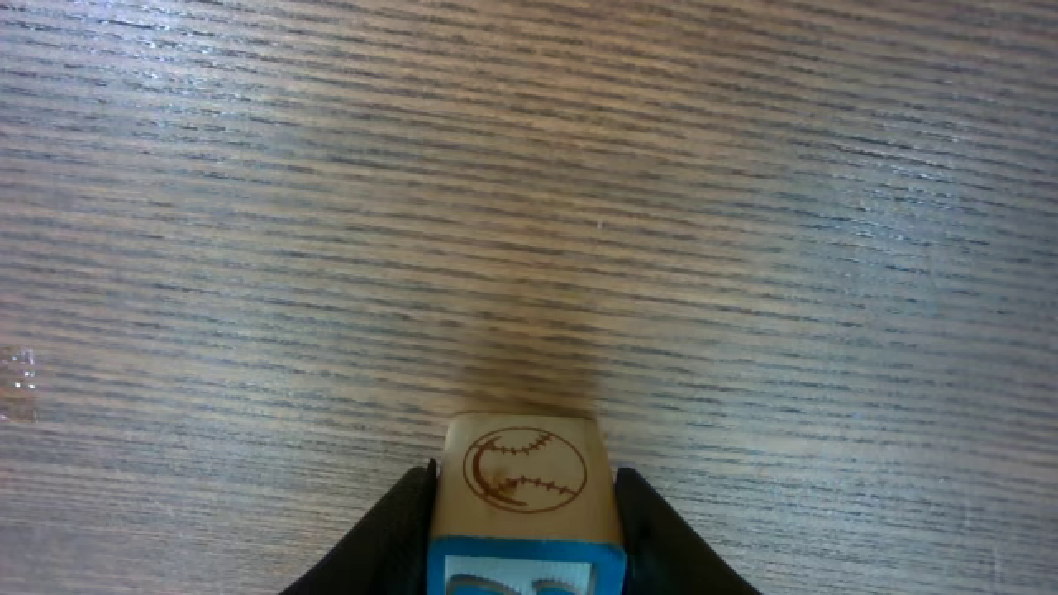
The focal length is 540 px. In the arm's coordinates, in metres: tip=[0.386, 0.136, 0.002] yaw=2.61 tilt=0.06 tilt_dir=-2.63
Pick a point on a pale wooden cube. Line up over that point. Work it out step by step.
Pale wooden cube: pixel (526, 526)
Where the gripper would land: (523, 492)
Offset right in the picture ≈ 0.001 m
Offset up in the picture ≈ 0.009 m, ignoring height (the point only appears below the landing spot because of the viewpoint)
Picture right, in the arm's axes = (cos(yaw), sin(yaw)) = (cos(2.61), sin(2.61)) = (-0.862, 0.507)
Picture up, in the arm's axes = (-sin(yaw), cos(yaw)) = (-0.507, -0.862)
Move = offset right · picture right + offset up · picture up = 0.001 · (-0.862, 0.507) + 0.009 · (-0.507, -0.862) = (-0.005, -0.007) m
New position = tip + move = (0.386, 0.136) + (-0.005, -0.007) = (0.381, 0.129) m
Length of the move = √((-0.005)² + (-0.007)²) = 0.009 m
Lined up to begin with (within 0.02 m)? 0.009 < 0.02, so yes
